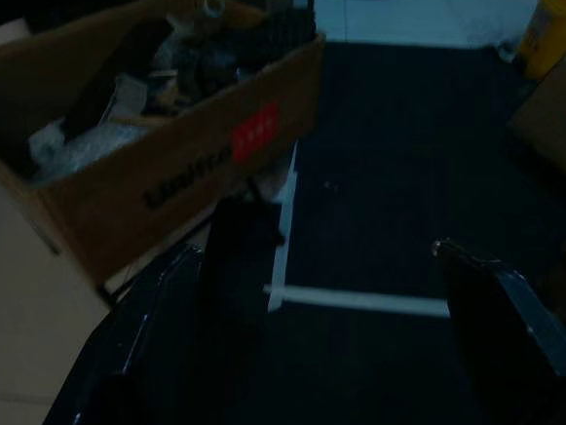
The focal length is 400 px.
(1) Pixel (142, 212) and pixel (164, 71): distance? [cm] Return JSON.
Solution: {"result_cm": 22.7}
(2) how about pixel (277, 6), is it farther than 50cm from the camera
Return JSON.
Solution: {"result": true}
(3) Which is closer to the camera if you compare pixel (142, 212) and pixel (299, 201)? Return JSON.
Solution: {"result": "pixel (142, 212)"}
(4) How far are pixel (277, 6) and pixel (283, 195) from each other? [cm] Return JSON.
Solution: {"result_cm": 49.6}
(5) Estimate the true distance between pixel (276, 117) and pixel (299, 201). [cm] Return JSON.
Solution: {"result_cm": 53.1}
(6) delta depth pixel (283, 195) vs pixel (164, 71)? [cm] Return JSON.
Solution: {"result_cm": 55.6}
